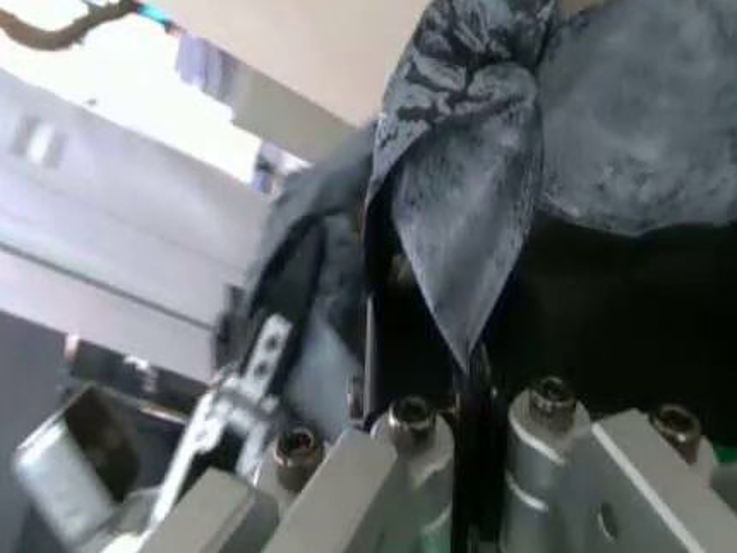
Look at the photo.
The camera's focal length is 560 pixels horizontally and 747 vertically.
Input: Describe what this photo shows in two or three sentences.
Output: Mottled blue-grey fabric hangs down to a point in front of a dark area, just above grey mechanical parts with dark bolts. To the left are a perforated metal strip and a shiny metal piece. The background is blurry and tilted, with pale surfaces and a very bright patch at the upper left.
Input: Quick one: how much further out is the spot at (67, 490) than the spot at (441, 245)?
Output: Approx. 5.2 in.
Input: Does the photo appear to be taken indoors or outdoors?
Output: It appears to be taken indoors.
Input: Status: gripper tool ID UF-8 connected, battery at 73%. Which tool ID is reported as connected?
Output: The connected gripper tool ID is UF-8.
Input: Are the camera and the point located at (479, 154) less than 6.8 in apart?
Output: Yes.
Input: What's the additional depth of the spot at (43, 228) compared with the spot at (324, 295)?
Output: Approx. 38.3 in.
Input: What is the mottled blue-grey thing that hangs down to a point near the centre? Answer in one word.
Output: Fabric
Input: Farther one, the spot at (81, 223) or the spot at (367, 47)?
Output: The spot at (81, 223).
